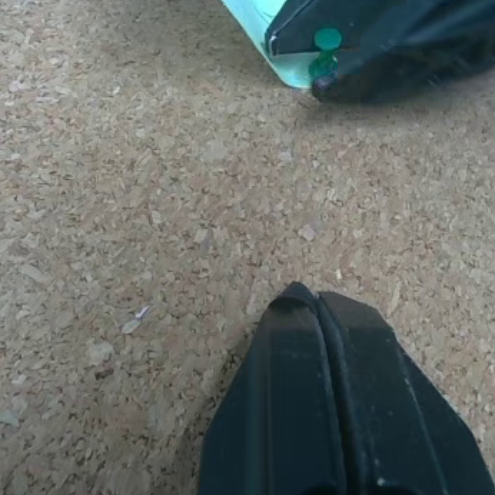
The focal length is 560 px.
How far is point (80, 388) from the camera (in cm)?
8.9
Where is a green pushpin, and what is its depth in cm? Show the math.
Position in the image: (328, 39)
Edges: (322, 75), (329, 28)
Span in the image = sqrt((329 - 322)^2 + (75 - 28)^2) = 48 px
Actual span ≈ 1.1 cm
Depth = focal length * actual span / span in the image = 560 * 1.1 / 48 = 12.8 cm
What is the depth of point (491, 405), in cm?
10.2
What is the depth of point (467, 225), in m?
0.127
